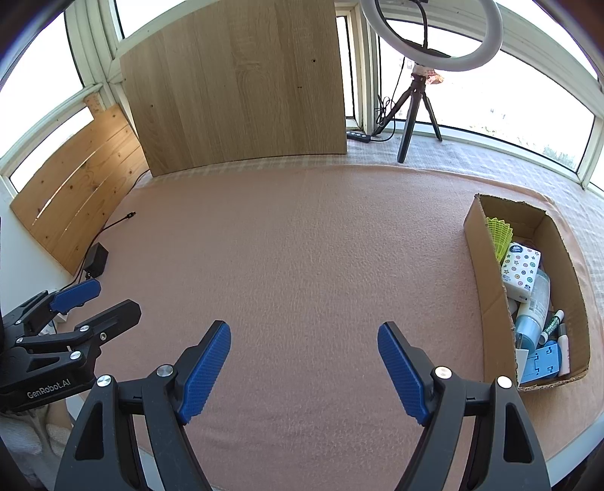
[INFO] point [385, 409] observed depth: 19 centimeters
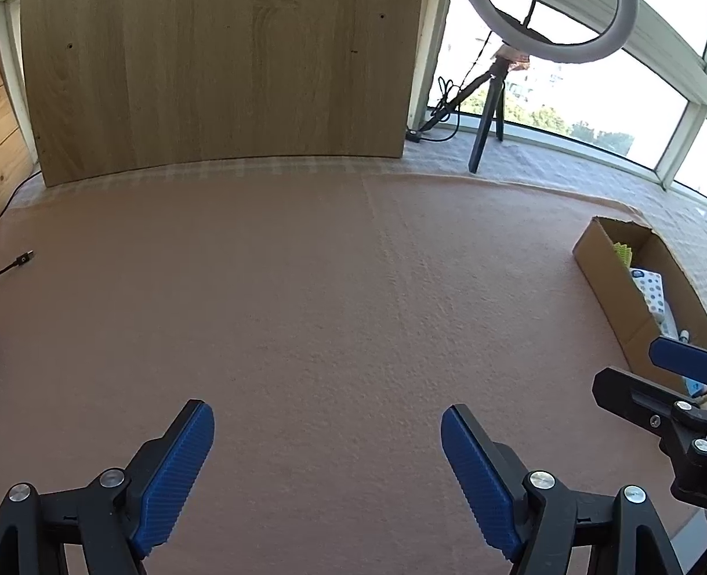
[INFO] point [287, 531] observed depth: 19 centimeters
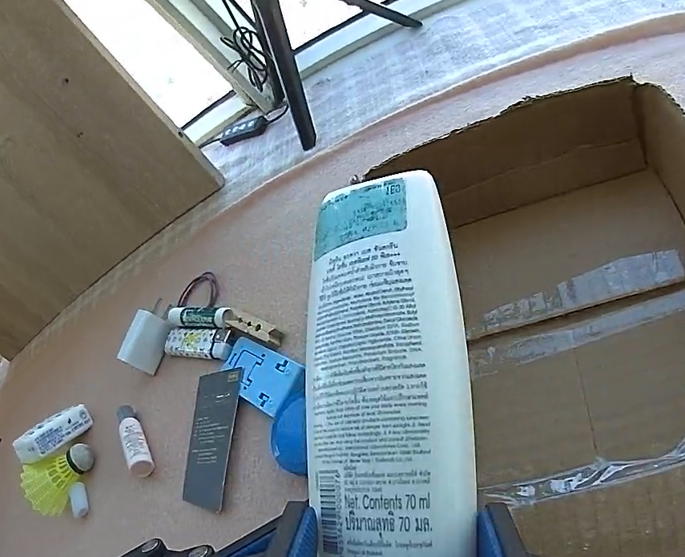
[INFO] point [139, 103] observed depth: 45 centimeters
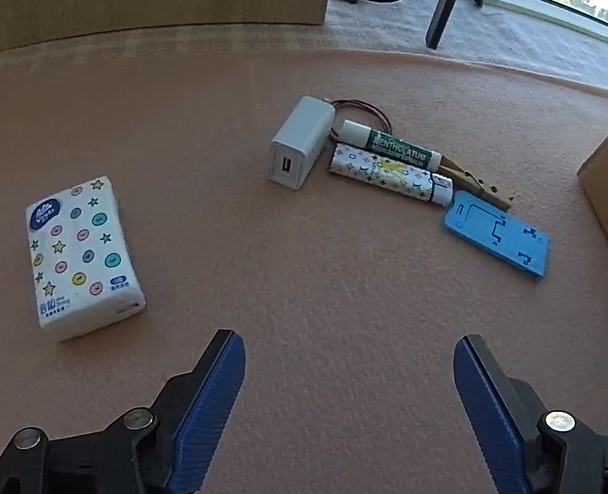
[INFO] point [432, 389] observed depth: 20 centimeters
